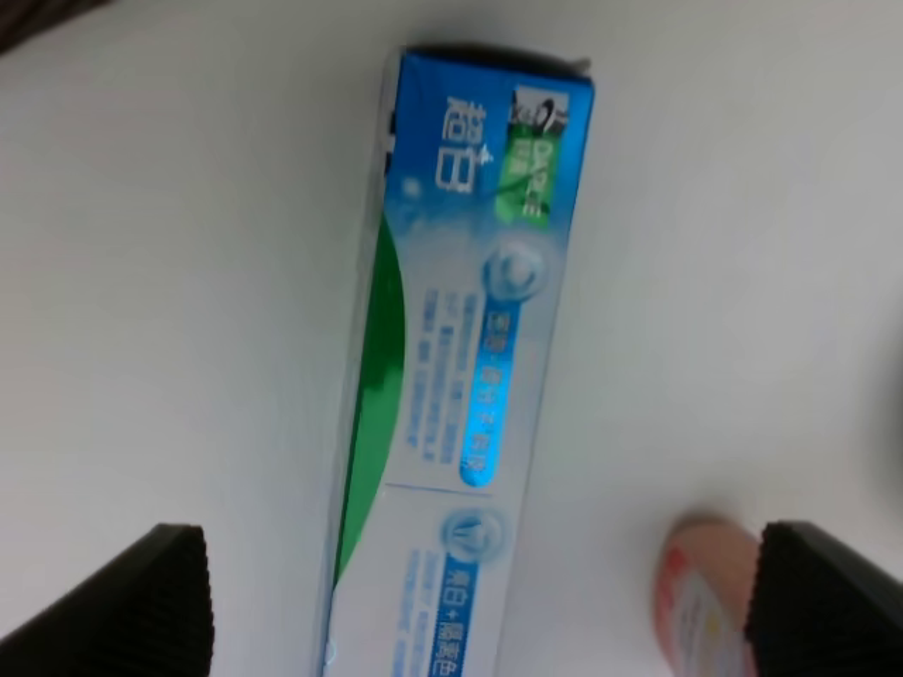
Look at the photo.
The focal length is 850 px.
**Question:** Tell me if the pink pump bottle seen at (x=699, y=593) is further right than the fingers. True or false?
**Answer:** true

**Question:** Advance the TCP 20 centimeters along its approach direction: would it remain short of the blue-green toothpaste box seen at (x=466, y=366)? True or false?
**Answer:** false

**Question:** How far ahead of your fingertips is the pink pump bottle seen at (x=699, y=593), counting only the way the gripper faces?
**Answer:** 9.9 centimeters

